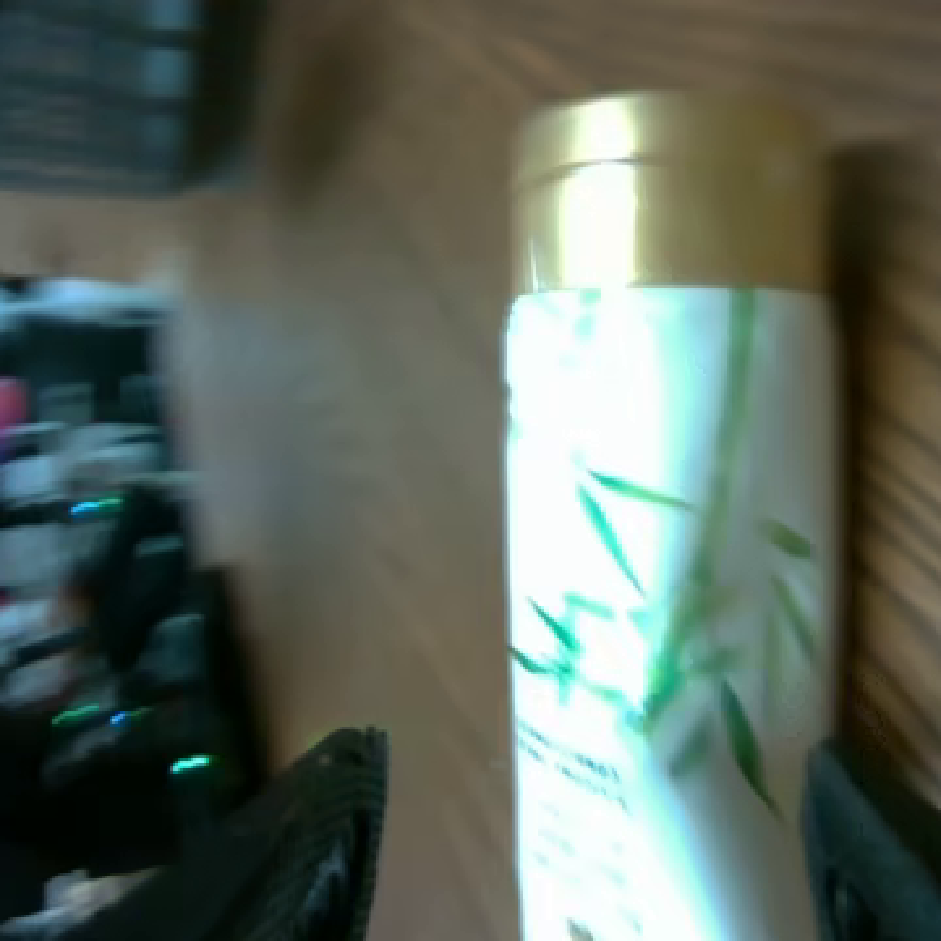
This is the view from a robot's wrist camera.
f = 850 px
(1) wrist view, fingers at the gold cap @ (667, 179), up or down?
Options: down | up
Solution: up
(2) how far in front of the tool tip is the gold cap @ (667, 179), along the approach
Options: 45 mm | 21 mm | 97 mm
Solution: 45 mm
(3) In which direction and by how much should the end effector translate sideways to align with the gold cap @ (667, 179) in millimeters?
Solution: 10 mm to the right
